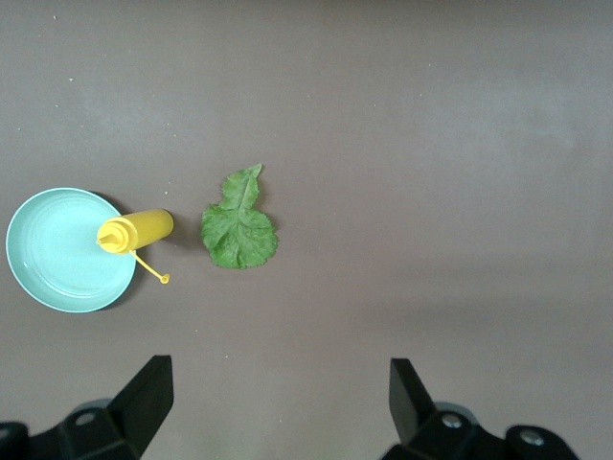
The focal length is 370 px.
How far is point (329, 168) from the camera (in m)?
0.59
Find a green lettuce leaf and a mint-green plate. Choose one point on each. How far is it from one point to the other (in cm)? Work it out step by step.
Green lettuce leaf: pixel (239, 226), depth ≈ 58.7 cm
Mint-green plate: pixel (67, 249), depth ≈ 59.1 cm
Difference across the image ≈ 28.2 cm
Depth difference = 59.1 − 58.7 = 0.4 cm
Distance = √(difference across the image² + depth difference²) = √(28.2² + 0.4²) = 28.2 cm
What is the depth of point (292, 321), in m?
0.62
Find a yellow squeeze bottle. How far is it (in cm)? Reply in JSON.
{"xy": [136, 230], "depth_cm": 46.0}
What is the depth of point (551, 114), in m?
0.58
